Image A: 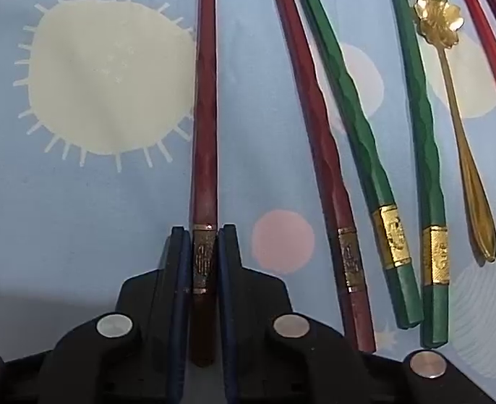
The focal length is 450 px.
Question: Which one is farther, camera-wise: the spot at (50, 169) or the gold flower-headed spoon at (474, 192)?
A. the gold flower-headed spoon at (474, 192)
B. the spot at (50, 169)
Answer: A

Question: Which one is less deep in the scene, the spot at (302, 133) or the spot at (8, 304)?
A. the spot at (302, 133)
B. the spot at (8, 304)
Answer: B

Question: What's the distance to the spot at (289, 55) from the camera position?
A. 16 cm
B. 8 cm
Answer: A

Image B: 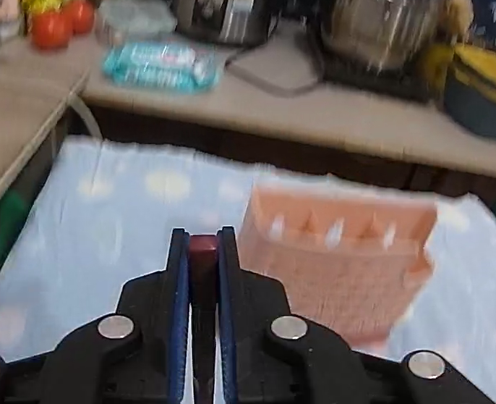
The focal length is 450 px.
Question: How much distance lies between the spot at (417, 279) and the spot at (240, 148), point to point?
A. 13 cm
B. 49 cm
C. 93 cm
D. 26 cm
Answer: B

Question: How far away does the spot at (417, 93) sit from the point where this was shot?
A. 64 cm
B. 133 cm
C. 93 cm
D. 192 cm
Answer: C

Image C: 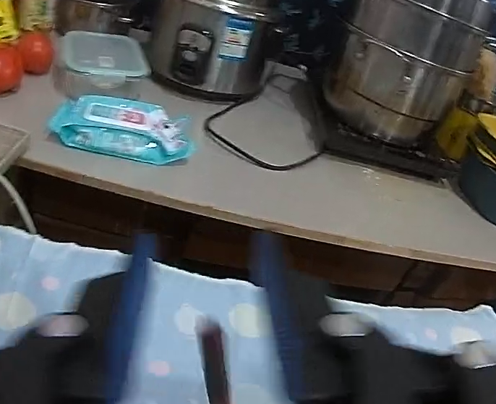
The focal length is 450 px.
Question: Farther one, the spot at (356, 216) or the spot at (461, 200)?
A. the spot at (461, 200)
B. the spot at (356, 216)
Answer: A

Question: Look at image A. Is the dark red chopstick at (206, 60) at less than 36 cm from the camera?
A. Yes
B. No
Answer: A

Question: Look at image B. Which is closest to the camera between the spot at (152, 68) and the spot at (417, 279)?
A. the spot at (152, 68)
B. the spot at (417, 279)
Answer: B

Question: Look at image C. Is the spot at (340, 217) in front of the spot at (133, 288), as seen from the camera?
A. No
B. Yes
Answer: A

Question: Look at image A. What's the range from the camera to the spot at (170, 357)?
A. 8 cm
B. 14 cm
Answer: A

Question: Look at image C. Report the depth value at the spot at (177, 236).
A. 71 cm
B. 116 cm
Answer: A

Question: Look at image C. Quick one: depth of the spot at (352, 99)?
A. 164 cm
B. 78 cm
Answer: B

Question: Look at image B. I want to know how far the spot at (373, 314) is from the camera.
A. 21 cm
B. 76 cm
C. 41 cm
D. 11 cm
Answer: C

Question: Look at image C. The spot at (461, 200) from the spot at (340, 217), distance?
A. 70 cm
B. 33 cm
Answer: B

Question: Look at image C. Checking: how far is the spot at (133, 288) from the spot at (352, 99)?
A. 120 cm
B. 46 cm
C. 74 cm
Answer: C

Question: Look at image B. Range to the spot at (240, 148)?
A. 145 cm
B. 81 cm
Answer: B

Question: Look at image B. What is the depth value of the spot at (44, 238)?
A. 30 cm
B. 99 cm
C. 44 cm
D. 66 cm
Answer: C

